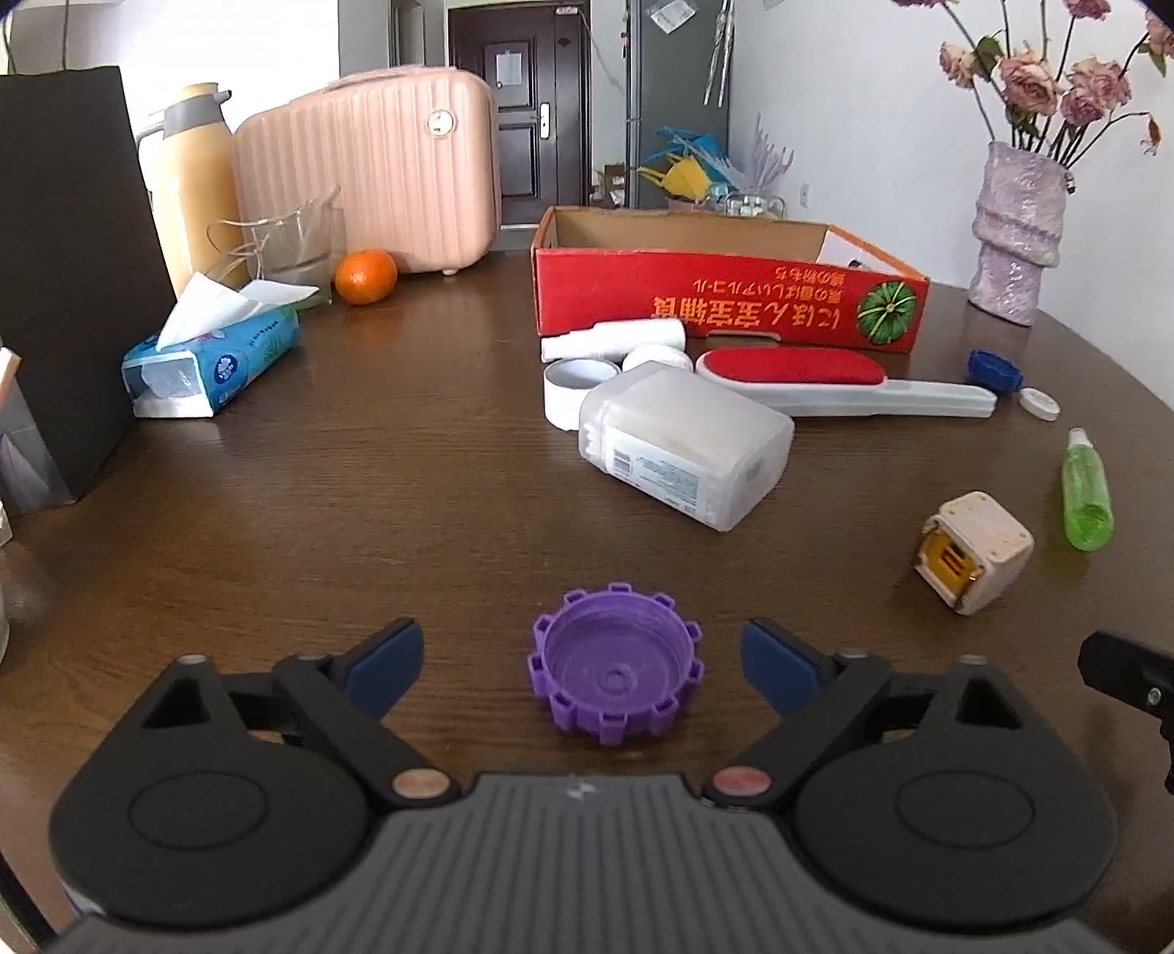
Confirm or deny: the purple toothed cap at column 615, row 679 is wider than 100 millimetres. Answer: No.
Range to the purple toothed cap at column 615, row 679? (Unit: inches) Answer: 6.7 inches.
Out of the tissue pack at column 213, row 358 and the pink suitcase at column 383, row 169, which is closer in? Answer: The tissue pack.
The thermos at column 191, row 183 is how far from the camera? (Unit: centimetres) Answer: 45.4 centimetres.
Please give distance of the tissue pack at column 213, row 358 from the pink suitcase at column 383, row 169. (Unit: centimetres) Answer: 29.3 centimetres.
